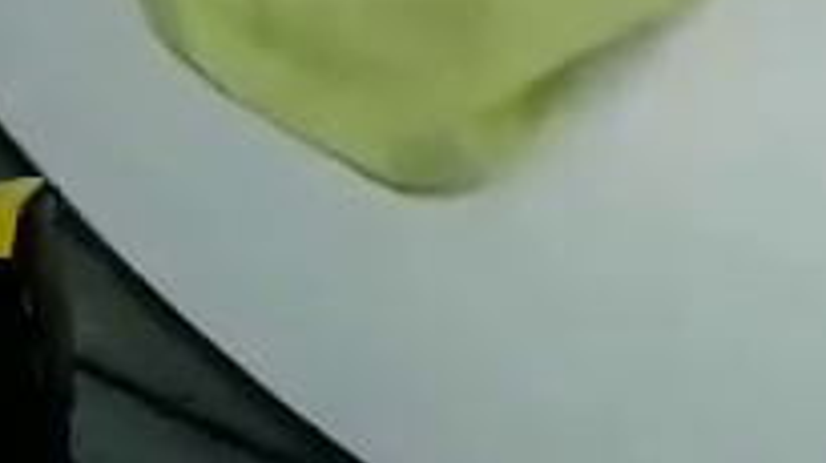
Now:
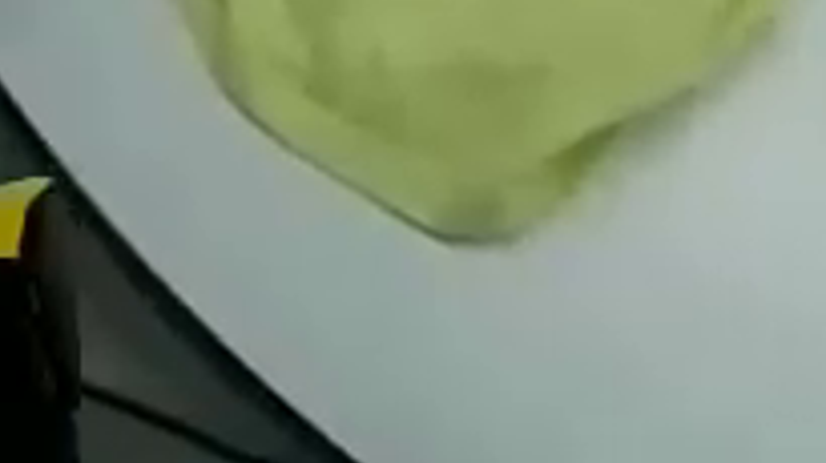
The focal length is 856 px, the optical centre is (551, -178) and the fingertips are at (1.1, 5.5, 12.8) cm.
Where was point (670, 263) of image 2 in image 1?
[639, 206]
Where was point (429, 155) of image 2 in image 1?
[377, 96]
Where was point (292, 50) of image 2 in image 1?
out of view
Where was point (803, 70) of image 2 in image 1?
out of view
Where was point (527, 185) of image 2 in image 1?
[484, 126]
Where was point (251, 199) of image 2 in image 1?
[194, 151]
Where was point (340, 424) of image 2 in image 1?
[298, 393]
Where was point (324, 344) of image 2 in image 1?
[277, 306]
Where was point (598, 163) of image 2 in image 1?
[561, 99]
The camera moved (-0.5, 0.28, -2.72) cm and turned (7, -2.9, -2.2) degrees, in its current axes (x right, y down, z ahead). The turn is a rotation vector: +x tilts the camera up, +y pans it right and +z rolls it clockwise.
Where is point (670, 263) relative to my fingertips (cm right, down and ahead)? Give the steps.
Same point in image 1: (639, 206)
Lens distortion: too large to triangulate
Depth by eye ≈ 25.4 cm
Right of the camera ≈ 4.0 cm
Down from the camera ≈ 14.6 cm
From the fingertips = (right, down, depth) - fingertips = (4.0, 14.6, 25.4) - (1.1, 5.5, 12.8) = (2.9, 9.1, 12.6) cm
Would closing now pinch that exact spot? no
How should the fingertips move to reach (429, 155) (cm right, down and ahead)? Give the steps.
Same point in image 1: (377, 96)
Lens distortion: too large to triangulate
Depth by eye ≈ 29.6 cm
Right of the camera ≈ -4.5 cm
Down from the camera ≈ 12.3 cm
From the fingertips = (right, down, depth) - fingertips = (-4.5, 12.3, 29.6) - (1.1, 5.5, 12.8) = (-5.6, 6.8, 16.8) cm
Would closing now pinch that exact spot? no
